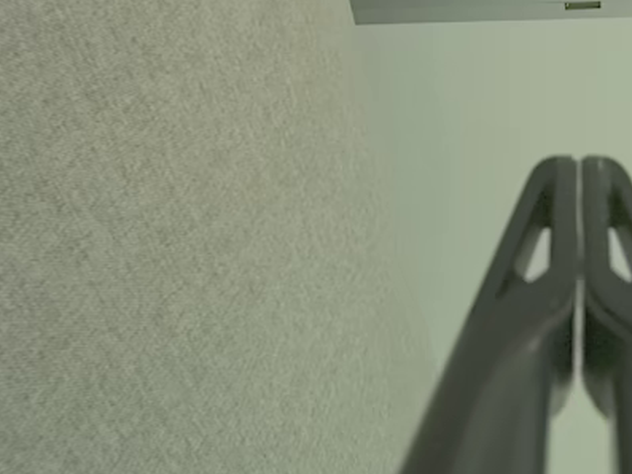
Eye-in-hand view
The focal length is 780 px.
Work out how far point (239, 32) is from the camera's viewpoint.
11.9in.
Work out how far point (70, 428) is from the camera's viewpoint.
9.2in.
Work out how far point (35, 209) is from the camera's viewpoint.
8.6in.
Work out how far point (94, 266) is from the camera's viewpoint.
9.3in.
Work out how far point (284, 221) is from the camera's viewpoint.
13.4in.
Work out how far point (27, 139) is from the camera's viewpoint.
8.4in.
